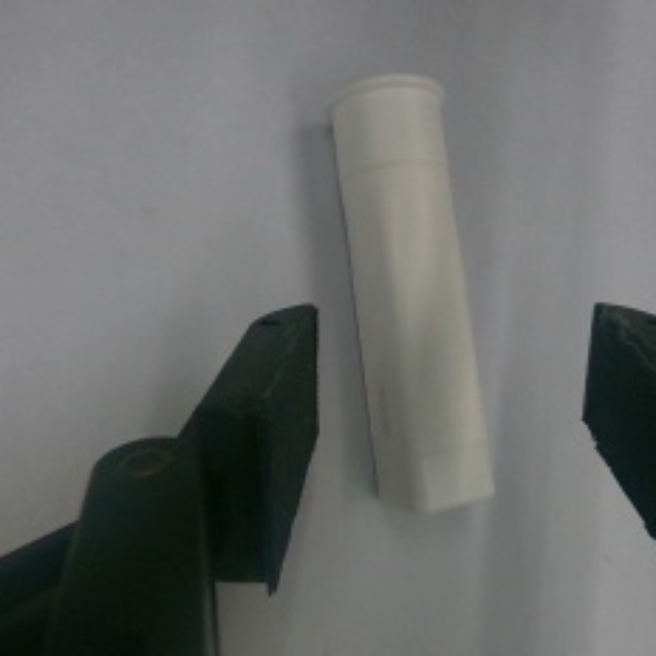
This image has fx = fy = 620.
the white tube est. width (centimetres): 2.4
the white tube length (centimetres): 8.7
